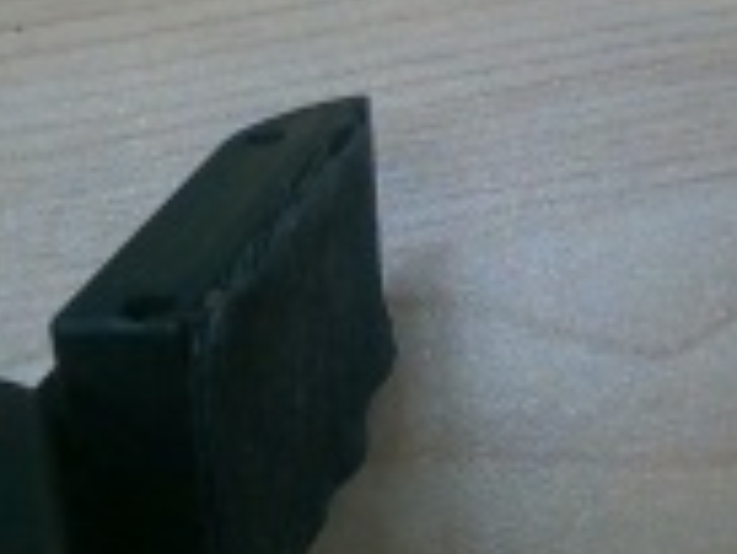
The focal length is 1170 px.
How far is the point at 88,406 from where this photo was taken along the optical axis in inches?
2.77

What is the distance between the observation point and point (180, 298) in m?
0.070

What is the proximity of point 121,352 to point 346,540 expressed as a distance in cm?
4.0

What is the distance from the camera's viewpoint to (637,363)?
103 millimetres

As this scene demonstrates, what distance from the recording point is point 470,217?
0.111m

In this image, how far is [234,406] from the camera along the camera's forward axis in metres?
0.072

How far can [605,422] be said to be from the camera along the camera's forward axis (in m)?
0.101

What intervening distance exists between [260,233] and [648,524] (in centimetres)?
4.4

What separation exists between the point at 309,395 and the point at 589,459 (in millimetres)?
30

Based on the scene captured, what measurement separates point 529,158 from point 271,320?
1.75 inches

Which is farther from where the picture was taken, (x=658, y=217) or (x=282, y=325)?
(x=658, y=217)

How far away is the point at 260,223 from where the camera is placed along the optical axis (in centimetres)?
7.6

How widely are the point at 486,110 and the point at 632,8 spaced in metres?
0.019

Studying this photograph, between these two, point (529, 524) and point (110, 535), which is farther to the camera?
point (529, 524)

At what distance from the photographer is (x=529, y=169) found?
0.112 metres

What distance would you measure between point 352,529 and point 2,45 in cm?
6.4

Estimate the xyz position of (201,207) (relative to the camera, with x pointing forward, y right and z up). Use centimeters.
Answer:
(8.0, -1.0, 0.5)

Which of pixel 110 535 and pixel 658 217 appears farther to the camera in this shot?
pixel 658 217

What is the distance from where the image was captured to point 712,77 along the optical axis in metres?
0.111

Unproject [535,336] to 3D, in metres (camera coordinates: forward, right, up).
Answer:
(0.106, 0.015, -0.005)

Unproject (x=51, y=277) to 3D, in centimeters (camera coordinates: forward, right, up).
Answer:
(11.8, -2.8, 0.0)
